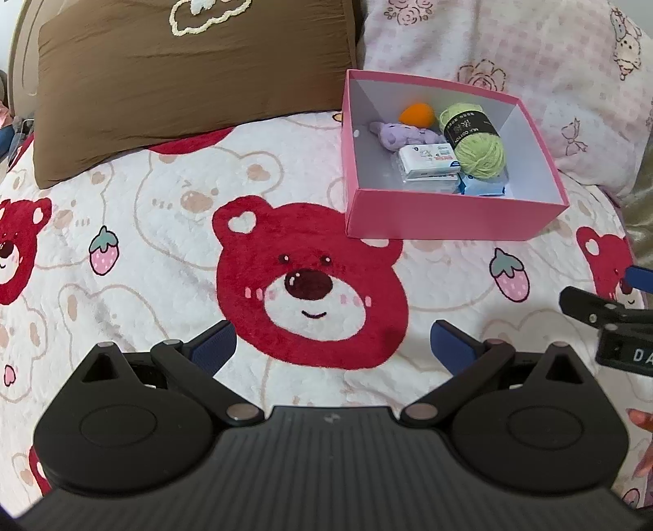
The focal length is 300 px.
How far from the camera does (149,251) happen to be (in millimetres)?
353

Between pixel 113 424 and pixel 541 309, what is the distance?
45.8 cm

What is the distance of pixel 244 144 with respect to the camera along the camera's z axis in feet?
1.389

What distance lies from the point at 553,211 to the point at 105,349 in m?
0.432

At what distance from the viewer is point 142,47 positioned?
1.045ft

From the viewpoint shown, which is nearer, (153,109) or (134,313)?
(134,313)

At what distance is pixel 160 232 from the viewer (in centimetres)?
36.6

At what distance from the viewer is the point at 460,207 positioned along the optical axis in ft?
0.996

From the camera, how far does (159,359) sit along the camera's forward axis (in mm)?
80

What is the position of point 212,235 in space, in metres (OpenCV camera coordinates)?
(-0.150, -0.021, 0.369)

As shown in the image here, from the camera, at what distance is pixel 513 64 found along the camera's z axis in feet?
1.148

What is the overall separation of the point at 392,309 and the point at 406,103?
29.5 centimetres

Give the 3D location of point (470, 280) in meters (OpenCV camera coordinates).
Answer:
(0.183, 0.037, 0.364)

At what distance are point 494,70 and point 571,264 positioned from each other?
335mm

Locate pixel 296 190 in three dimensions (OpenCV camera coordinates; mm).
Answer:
(-45, -81, 399)

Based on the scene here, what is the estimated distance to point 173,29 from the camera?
0.314 meters

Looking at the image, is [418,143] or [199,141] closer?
[418,143]

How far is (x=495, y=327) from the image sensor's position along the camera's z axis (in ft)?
1.102

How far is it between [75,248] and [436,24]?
0.629 m

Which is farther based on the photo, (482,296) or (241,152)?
(241,152)

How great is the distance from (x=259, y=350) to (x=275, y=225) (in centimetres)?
15.5
